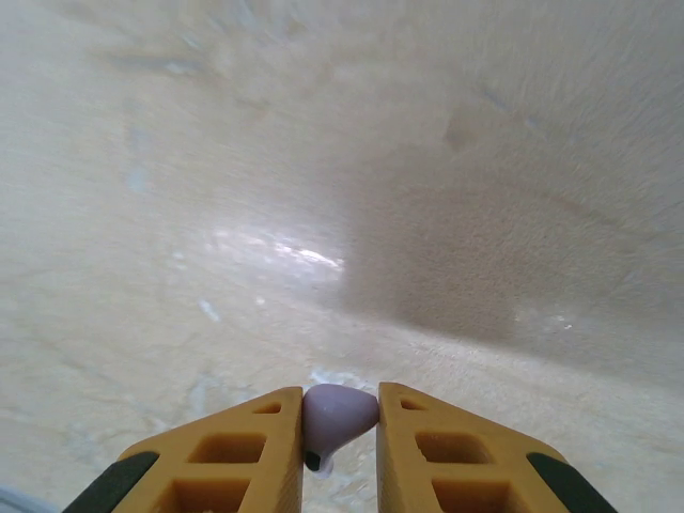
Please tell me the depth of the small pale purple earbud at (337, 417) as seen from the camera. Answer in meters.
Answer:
Around 0.084 m
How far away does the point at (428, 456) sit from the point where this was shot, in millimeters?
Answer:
Around 73 mm
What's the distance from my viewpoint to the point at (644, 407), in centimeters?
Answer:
Around 10.2 cm
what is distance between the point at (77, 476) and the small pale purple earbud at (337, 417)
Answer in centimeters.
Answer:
Around 17.4 cm
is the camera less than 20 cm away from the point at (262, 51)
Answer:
Yes
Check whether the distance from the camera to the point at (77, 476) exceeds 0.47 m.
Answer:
No
